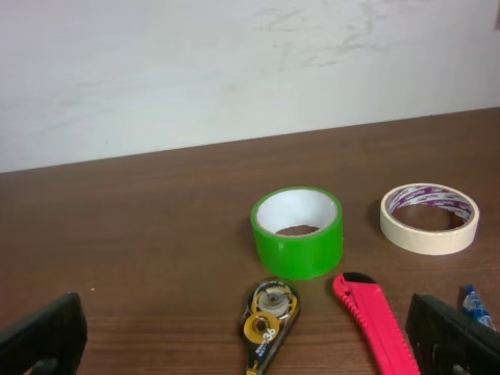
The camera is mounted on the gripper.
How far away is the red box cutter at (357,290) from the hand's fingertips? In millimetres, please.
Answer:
216 mm
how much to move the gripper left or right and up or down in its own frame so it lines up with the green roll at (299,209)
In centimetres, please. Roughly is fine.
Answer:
right 5 cm / down 11 cm
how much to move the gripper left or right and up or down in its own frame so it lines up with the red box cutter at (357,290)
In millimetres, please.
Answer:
right 90 mm / down 126 mm
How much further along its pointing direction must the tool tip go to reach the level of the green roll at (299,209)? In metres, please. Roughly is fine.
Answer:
0.26 m
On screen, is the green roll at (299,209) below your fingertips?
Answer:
no
